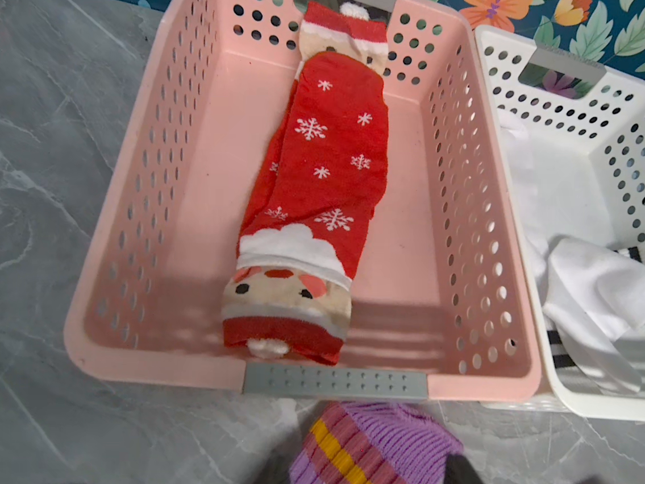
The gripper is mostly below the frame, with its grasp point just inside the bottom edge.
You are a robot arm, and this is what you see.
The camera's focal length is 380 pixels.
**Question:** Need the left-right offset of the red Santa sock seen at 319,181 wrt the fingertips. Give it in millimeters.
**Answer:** It's 40 mm left.

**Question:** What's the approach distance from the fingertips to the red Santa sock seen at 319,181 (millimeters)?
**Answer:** Something like 209 mm.

